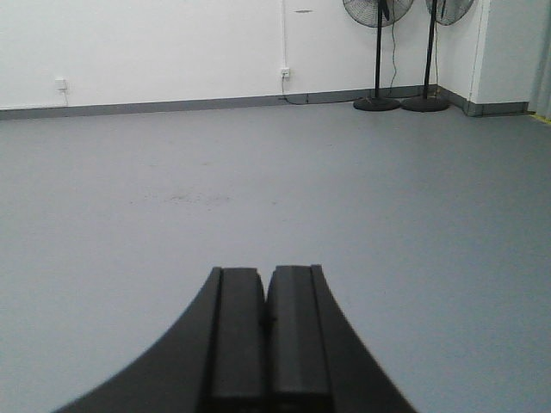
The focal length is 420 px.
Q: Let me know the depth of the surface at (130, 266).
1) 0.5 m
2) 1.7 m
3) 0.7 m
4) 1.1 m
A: 2
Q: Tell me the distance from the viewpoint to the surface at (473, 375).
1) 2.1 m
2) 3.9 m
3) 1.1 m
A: 3
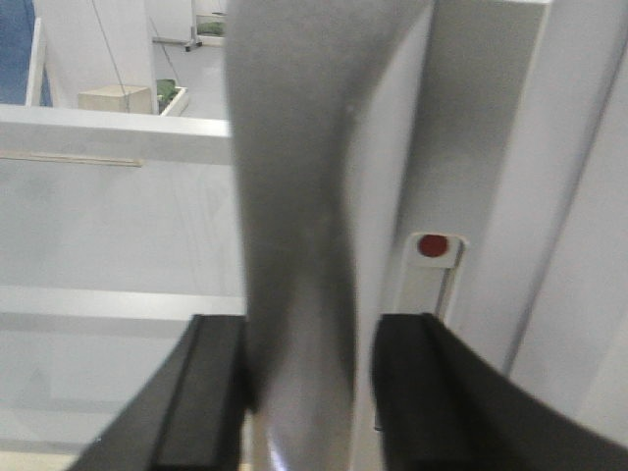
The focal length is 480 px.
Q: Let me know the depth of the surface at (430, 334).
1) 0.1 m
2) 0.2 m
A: 1
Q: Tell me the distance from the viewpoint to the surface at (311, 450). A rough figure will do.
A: 0.1 m
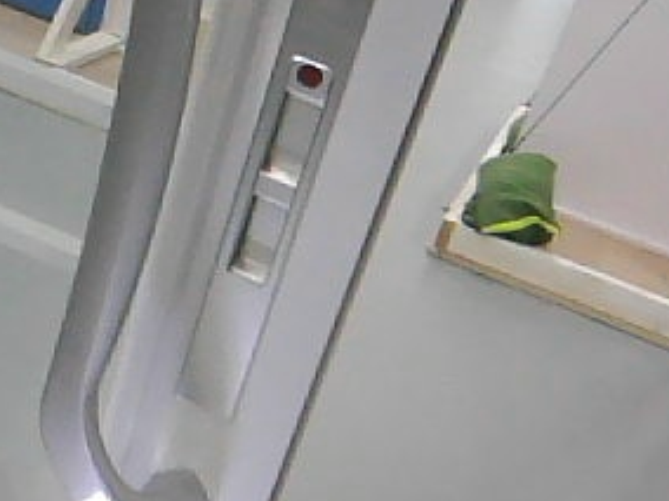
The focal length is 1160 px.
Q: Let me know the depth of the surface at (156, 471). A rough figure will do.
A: 0.5 m
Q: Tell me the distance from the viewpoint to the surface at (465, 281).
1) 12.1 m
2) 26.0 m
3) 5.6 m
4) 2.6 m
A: 4
